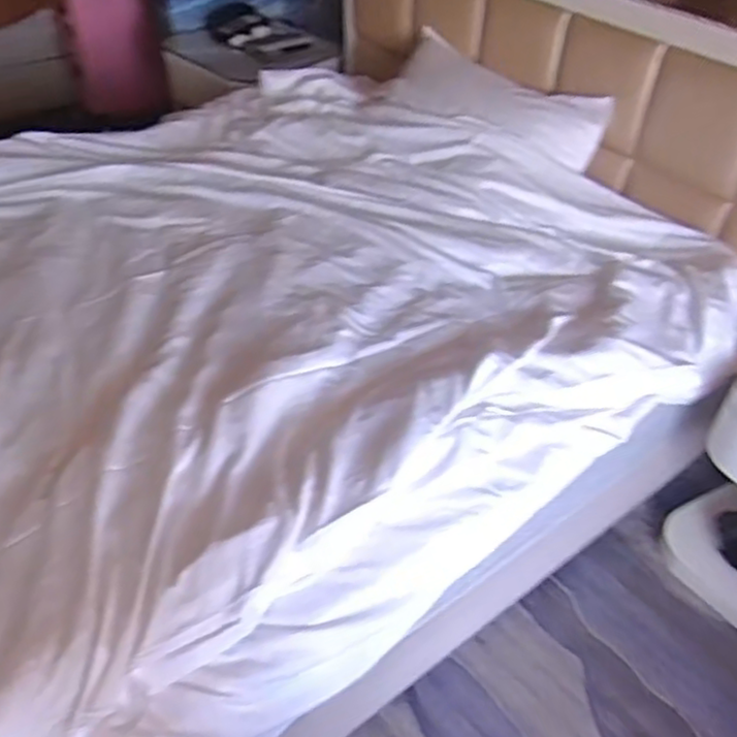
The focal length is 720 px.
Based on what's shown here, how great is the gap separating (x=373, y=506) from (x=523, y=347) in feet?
1.712

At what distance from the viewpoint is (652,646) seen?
1.466 m

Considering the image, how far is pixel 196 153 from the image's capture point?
2.055 m

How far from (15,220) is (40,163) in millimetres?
201

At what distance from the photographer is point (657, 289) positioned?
1.550 metres

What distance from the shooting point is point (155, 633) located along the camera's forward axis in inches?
38.23

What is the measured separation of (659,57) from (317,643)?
1483 millimetres

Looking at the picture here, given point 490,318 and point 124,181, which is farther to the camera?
point 124,181

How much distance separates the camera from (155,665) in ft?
3.141

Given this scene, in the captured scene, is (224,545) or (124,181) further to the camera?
(124,181)

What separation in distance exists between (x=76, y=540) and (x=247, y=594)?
10.61 inches

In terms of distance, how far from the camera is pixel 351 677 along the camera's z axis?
3.481 ft

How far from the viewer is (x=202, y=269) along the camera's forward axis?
5.488ft

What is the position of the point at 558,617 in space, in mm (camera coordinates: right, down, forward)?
(424, 559, 1535)

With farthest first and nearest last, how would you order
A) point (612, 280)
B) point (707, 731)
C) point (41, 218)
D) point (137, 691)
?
1. point (41, 218)
2. point (612, 280)
3. point (707, 731)
4. point (137, 691)

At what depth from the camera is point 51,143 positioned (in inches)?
78.37

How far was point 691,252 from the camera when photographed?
1594 mm

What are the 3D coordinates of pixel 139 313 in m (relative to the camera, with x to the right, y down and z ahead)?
(-0.478, -0.104, 1.570)

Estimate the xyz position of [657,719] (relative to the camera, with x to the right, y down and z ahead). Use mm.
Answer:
(584, 713, 1362)

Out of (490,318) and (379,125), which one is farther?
(379,125)

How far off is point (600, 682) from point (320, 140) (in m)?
1.525

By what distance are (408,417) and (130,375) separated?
55.2 cm

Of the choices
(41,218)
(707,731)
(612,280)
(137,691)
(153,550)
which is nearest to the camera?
(137,691)
